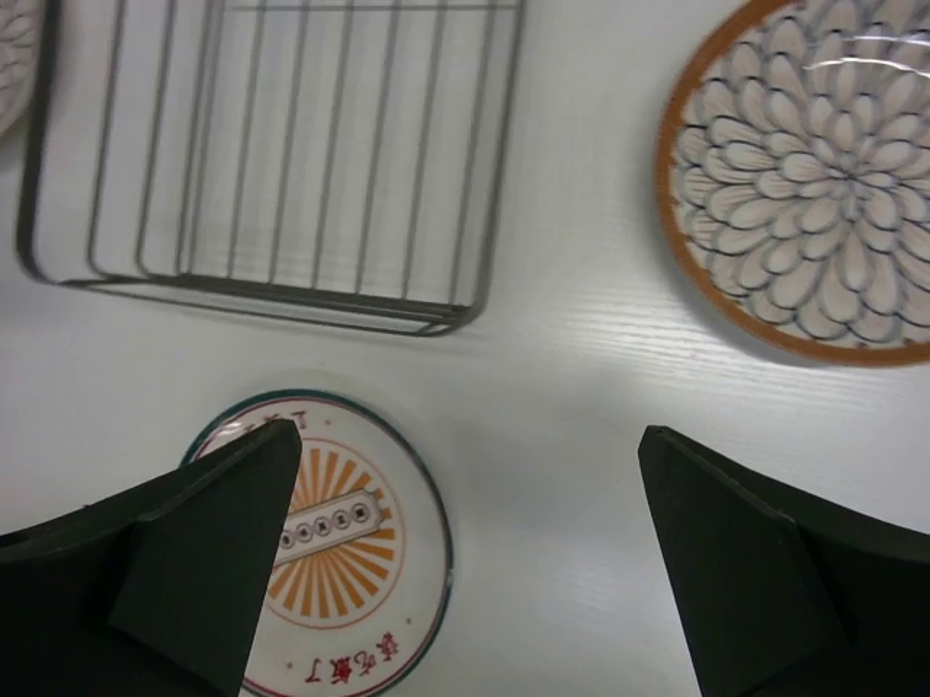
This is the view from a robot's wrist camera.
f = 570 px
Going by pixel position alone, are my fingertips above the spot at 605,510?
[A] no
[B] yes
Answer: [B]
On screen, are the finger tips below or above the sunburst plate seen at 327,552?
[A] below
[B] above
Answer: [B]
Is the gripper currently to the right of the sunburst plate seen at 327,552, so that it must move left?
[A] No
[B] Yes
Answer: [B]
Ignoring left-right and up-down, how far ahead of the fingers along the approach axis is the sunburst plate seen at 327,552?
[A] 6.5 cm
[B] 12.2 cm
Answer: [A]
